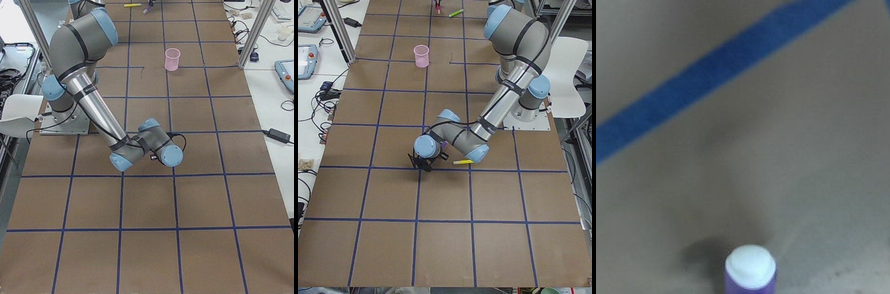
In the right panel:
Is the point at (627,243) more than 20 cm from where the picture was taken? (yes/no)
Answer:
No.
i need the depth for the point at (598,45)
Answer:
About 11.2 cm.
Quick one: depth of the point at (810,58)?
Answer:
About 12.3 cm.
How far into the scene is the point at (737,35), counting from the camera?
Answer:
About 11.7 cm.
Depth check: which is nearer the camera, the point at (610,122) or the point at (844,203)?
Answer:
The point at (610,122).
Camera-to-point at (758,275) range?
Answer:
About 13.2 cm.
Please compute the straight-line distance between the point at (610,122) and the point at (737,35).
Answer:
About 4.3 cm.
